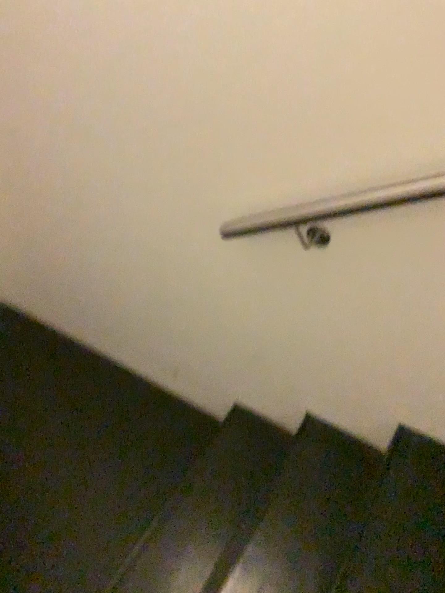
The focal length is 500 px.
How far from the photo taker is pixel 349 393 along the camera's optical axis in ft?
4.69

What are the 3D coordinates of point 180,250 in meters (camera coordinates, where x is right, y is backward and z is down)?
(-0.12, -1.45, -0.12)

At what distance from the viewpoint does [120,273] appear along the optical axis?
1676 millimetres

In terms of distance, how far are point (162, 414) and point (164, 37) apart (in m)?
1.44

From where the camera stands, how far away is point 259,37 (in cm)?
100

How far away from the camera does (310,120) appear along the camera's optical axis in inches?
39.8

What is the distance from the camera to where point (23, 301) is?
2256 mm

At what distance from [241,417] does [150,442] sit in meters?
0.41

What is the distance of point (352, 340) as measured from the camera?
4.26 ft

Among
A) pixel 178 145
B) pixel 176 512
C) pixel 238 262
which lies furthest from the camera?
pixel 176 512

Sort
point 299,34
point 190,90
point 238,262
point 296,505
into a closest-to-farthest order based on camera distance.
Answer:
1. point 299,34
2. point 190,90
3. point 238,262
4. point 296,505

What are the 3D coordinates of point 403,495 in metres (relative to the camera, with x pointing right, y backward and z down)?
(0.48, -1.33, 0.54)

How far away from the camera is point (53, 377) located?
2.21 metres

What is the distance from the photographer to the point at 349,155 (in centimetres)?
100

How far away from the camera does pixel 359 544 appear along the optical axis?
1.31 metres

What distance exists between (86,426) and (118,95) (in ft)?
4.37

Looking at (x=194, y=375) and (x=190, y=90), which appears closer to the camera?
(x=190, y=90)

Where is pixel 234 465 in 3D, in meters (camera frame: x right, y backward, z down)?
(0.04, -1.72, 0.60)

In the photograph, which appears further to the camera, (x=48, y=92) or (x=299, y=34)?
(x=48, y=92)

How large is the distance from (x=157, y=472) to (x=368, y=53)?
1.57m

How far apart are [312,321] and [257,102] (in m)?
0.58

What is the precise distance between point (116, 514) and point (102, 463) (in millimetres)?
211

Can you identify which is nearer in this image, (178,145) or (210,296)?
(178,145)
